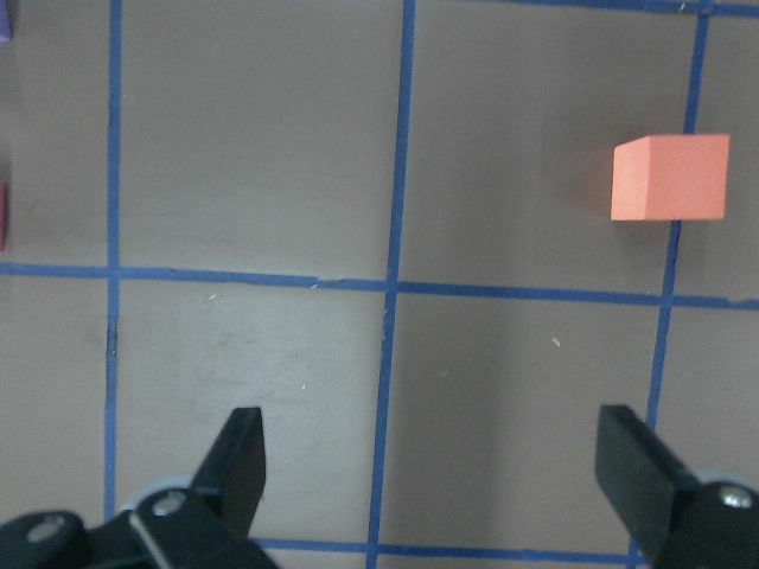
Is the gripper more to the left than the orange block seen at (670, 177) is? Yes
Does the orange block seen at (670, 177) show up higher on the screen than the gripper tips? Yes
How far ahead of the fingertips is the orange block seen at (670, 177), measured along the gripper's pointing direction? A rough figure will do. 27 centimeters
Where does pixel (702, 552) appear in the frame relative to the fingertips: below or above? Below
